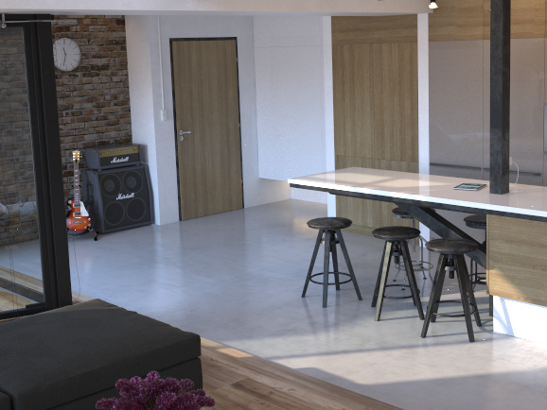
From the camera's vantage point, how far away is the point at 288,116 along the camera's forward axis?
33.2 ft

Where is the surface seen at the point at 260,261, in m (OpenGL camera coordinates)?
(-0.12, -0.53, -7.91)

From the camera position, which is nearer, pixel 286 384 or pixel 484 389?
pixel 286 384

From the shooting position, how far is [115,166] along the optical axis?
9390mm

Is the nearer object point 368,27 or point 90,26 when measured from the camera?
point 368,27

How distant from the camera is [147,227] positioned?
31.6 feet

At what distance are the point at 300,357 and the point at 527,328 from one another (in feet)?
5.00

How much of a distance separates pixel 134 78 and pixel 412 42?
3204 millimetres

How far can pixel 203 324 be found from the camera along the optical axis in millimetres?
6152

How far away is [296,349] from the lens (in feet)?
18.3

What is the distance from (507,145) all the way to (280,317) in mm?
2061

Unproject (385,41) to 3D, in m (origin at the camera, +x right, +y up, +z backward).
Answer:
(1.10, 1.61, -8.16)

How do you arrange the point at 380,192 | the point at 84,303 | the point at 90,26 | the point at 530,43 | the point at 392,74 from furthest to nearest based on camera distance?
the point at 90,26 > the point at 392,74 > the point at 530,43 > the point at 380,192 > the point at 84,303

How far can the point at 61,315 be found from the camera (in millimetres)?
4595

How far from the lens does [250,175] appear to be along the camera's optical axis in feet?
34.7

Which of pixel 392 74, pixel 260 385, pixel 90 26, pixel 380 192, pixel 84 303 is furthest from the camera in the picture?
pixel 90 26

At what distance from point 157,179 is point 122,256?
1.55 m

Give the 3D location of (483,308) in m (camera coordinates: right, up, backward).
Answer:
(1.57, -0.77, -6.26)

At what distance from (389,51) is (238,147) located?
112 inches

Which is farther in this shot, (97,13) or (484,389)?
(97,13)

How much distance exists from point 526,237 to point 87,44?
19.0 ft

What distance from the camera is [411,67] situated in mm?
7987

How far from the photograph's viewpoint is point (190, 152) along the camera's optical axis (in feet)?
32.4
